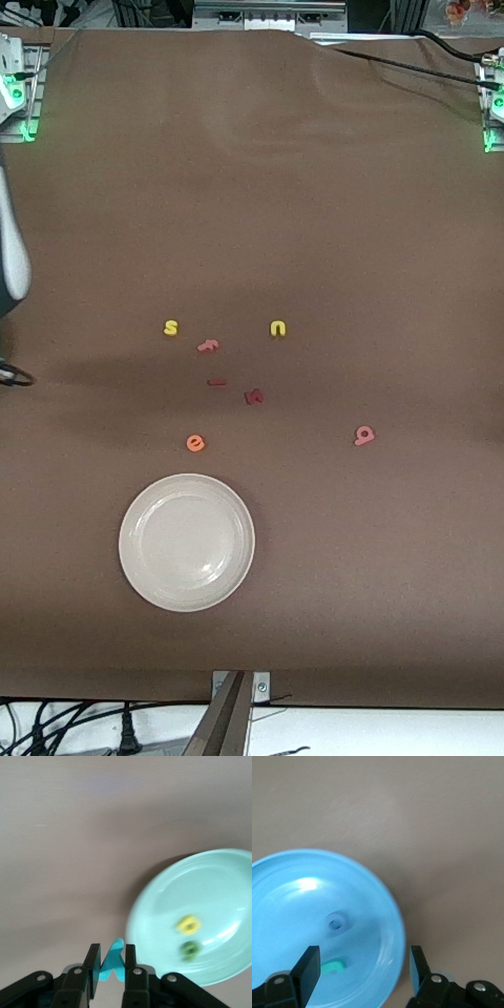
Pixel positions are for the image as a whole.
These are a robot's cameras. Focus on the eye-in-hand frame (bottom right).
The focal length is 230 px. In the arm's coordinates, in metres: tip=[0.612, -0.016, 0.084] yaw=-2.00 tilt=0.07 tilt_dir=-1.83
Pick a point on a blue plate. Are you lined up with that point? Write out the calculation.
Blue plate: at (260, 920)
Spot straight below the gripper: (364, 921)
Error right in the picture ≈ -0.110 m
Error up in the picture ≈ 0.005 m
Picture right, in the arm's axes = (cos(yaw), sin(yaw)) = (cos(-2.00), sin(-2.00)) = (-0.416, -0.909)
Picture up, in the arm's axes = (-sin(yaw), cos(yaw)) = (0.909, -0.416)
Move = error right × picture right + error up × picture up = -0.110 × (-0.416, -0.909) + 0.005 × (0.909, -0.416) = (0.050, 0.098) m
Target = tip + move = (0.612, -0.016) + (0.050, 0.098) = (0.662, 0.082) m
Distance to move = √(0.050² + 0.098²) = 0.110 m
Lined up (within 0.02 m)? 0.110 ≥ 0.02, so no
